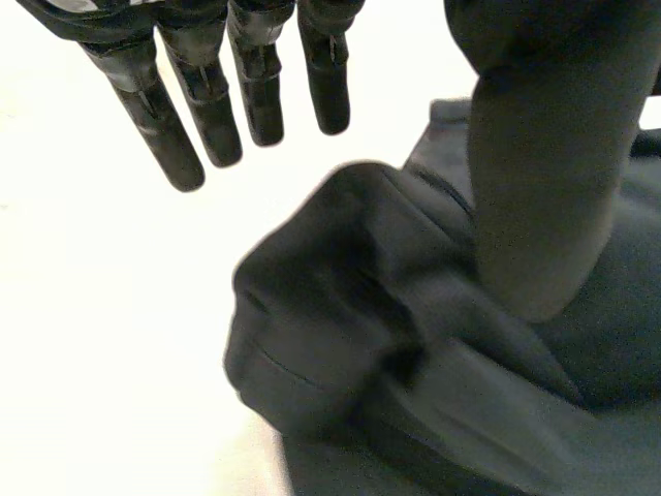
depth offset the spot at (181, 312) relative to the spot at (55, 379) ... 53 mm
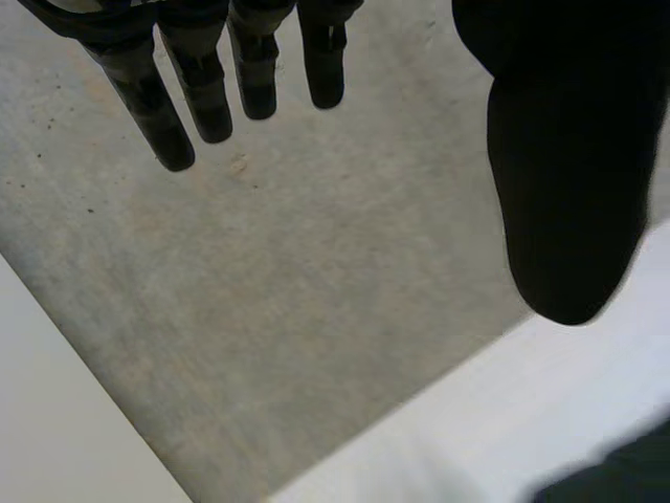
depth offset the spot at (171, 223) relative to the spot at (508, 419) ... 117 mm
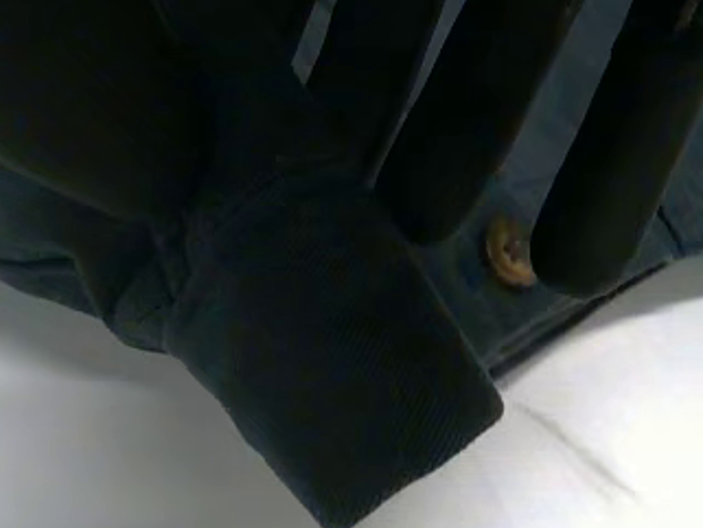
depth offset the spot at (531, 476) relative to the spot at (66, 434) ... 51 mm
